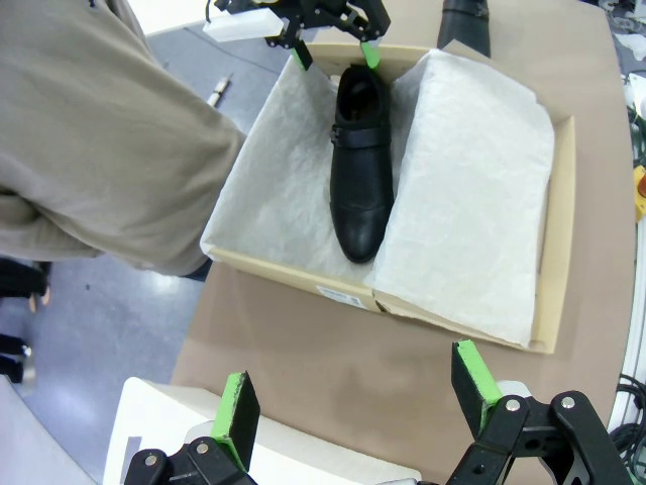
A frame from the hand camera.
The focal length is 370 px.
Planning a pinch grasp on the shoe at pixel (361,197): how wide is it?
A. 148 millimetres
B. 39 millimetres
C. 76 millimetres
C

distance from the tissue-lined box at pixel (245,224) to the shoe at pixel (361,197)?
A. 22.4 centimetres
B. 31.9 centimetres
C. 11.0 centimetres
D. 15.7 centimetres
D

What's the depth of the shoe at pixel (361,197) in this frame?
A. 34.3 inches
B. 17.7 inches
B

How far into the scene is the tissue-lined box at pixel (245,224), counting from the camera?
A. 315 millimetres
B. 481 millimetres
B

